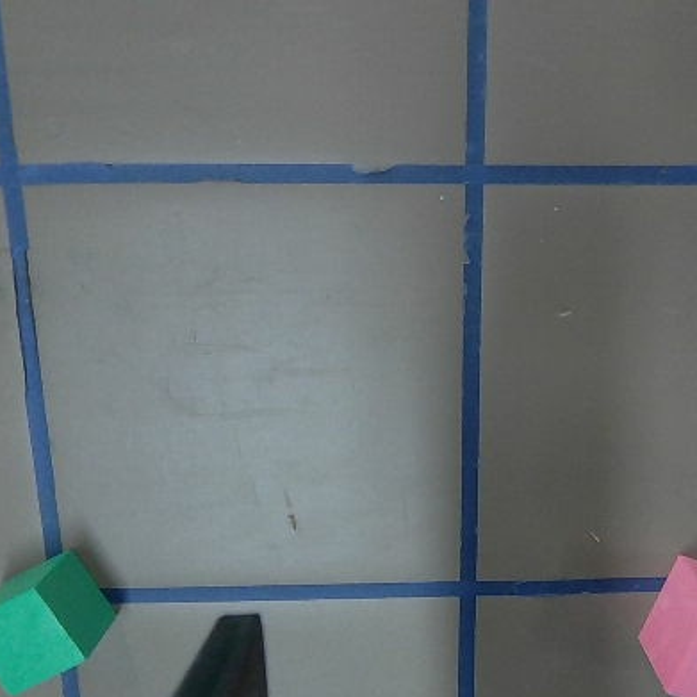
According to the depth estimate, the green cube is 43.5 centimetres from the camera.
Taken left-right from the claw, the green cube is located 23.1 centimetres to the left.
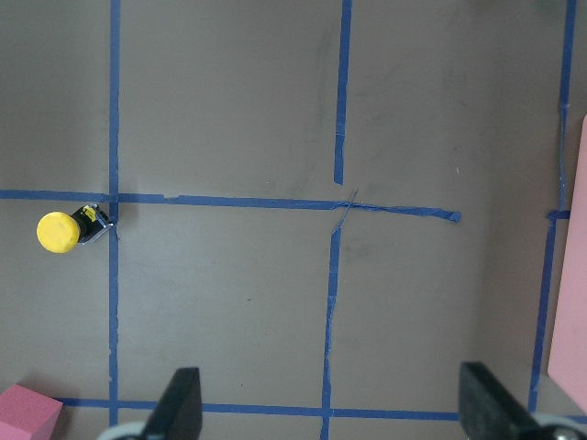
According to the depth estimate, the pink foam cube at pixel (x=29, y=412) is 45.1 centimetres from the camera.
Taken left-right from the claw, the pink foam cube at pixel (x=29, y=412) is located 29.8 centimetres to the left.
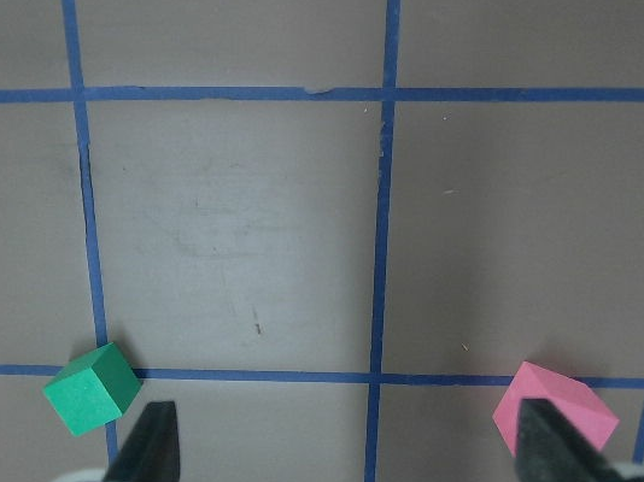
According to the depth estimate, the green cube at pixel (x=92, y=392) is 44.9 centimetres from the camera.
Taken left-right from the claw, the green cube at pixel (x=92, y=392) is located 18.8 centimetres to the left.
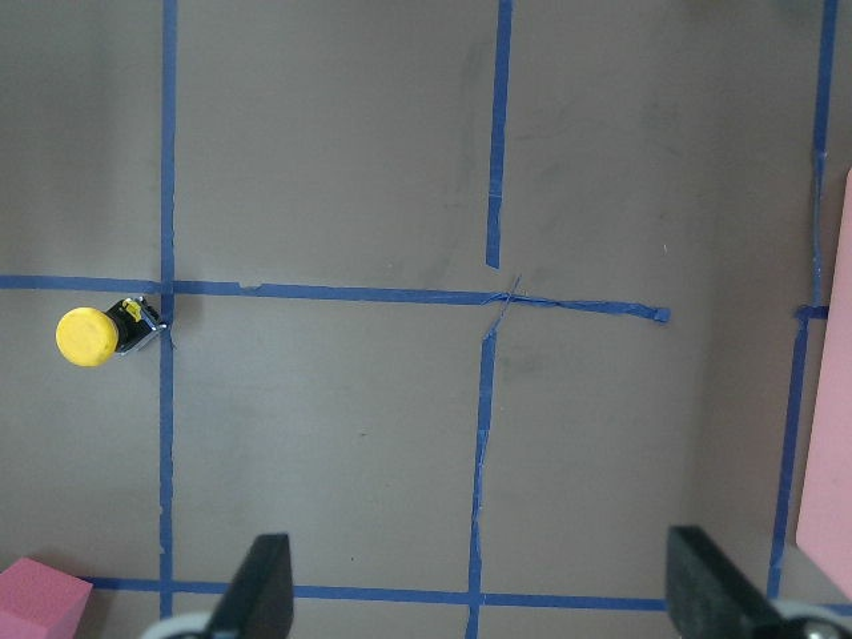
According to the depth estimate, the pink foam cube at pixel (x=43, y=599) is 45.1 centimetres from the camera.
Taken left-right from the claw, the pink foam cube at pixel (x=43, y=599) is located 29.7 centimetres to the left.
